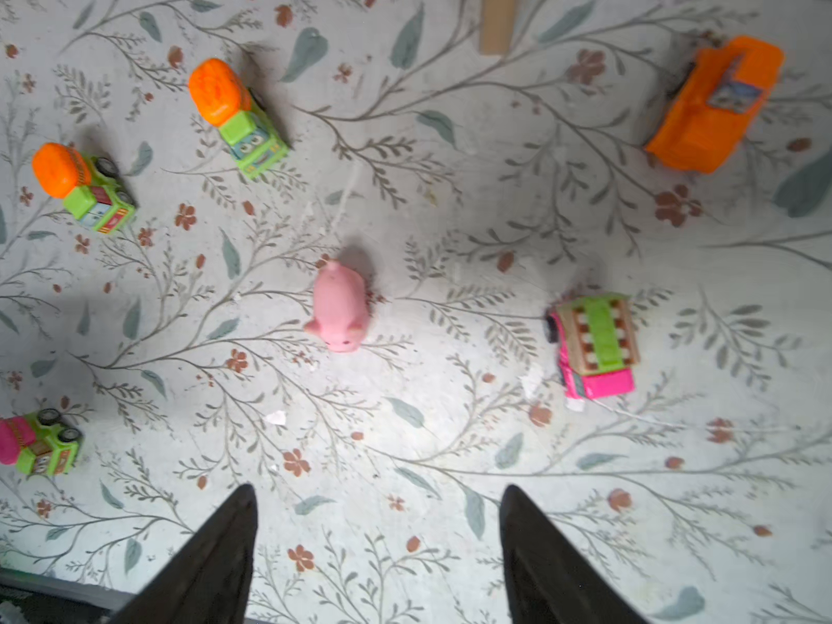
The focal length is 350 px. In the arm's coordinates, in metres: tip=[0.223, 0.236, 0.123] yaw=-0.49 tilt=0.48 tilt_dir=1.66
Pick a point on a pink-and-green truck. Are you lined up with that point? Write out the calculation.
Pink-and-green truck: pixel (597, 346)
Where the gripper would land: (428, 381)
Offset right in the picture ≈ 0.077 m
Offset up in the picture ≈ 0.028 m
Picture right, in the arm's axes = (cos(yaw), sin(yaw)) = (cos(-0.49), sin(-0.49)) = (0.882, -0.471)
Picture up, in the arm's axes = (-sin(yaw), cos(yaw)) = (0.471, 0.882)
Move = offset right * picture right + offset up * picture up = 0.077 * (0.882, -0.471) + 0.028 * (0.471, 0.882) = (0.081, -0.012) m
Goal = tip + move = (0.223, 0.236) + (0.081, -0.012) = (0.304, 0.224) m
Length of the move = sqrt(0.081^2 + (-0.012)^2) = 0.082 m
Lined up (within 0.02 m)? 0.082 >= 0.02, so no
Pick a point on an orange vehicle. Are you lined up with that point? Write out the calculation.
Orange vehicle: pixel (713, 103)
Where the gripper would land: (428, 381)
Offset right in the picture ≈ 0.115 m
Offset up in the picture ≈ 0.120 m
Picture right, in the arm's axes = (cos(yaw), sin(yaw)) = (cos(-0.49), sin(-0.49)) = (0.882, -0.471)
Picture up, in the arm's axes = (-sin(yaw), cos(yaw)) = (0.471, 0.882)
Move = offset right * picture right + offset up * picture up = 0.115 * (0.882, -0.471) + 0.120 * (0.471, 0.882) = (0.158, 0.052) m
Goal = tip + move = (0.223, 0.236) + (0.158, 0.052) = (0.381, 0.288) m
Length of the move = sqrt(0.158^2 + 0.052^2) = 0.166 m
Lined up (within 0.02 m)? 0.166 >= 0.02, so no
